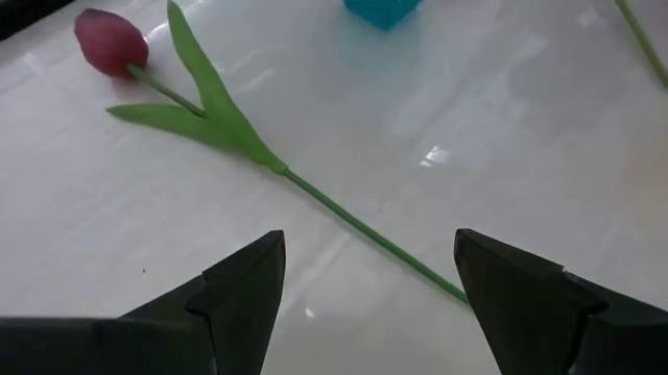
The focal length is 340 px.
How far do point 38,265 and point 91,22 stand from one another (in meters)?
0.134

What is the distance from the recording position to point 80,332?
0.034 m

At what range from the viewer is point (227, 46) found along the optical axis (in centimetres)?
22.5

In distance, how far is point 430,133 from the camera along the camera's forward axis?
7.93 inches

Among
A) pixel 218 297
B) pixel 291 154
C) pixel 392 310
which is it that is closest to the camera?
pixel 218 297

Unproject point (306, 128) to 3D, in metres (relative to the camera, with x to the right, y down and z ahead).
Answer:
(-0.018, -0.037, 0.200)

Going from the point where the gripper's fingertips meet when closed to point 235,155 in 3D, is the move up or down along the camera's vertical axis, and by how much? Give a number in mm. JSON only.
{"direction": "up", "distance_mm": 39}

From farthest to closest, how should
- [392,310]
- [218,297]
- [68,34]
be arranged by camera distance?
[68,34] > [392,310] > [218,297]

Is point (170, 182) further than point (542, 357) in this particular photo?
Yes

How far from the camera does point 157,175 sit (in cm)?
18.3

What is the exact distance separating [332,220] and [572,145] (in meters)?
0.152

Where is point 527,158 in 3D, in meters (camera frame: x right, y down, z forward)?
(0.111, -0.019, 0.196)

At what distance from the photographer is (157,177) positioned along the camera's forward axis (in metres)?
0.183

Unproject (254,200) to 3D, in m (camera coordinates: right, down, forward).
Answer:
(-0.044, 0.005, 0.180)

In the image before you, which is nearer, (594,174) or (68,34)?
(594,174)

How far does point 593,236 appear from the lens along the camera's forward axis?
0.581 ft

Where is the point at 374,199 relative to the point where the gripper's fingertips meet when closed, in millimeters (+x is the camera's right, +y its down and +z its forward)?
(10, -14, 73)

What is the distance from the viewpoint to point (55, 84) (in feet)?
0.675

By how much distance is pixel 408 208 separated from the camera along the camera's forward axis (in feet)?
0.593

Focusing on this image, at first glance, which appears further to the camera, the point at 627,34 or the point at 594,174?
the point at 627,34

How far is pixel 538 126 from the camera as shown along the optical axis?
20.6 cm

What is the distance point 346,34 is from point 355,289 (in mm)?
171

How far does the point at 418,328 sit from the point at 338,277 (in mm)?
43

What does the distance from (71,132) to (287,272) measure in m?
0.150

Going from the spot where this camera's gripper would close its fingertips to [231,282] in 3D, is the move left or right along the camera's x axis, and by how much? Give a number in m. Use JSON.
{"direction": "left", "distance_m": 0.032}

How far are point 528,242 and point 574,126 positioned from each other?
0.286 ft

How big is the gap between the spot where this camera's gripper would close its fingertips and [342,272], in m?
0.060
